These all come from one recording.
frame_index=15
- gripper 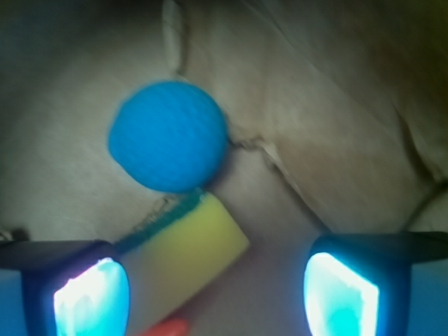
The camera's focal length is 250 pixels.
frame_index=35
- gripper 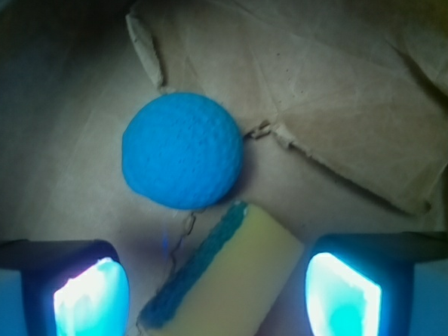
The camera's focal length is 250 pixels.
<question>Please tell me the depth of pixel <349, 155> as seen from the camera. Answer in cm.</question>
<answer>9.7 cm.</answer>
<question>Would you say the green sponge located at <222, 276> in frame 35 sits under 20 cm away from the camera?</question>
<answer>Yes.</answer>
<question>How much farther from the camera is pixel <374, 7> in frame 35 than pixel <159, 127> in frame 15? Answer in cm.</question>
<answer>2.2 cm.</answer>
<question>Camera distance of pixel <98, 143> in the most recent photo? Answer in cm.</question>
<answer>10.7 cm.</answer>
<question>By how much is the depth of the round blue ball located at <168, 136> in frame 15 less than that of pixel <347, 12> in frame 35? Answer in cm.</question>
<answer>2.7 cm.</answer>
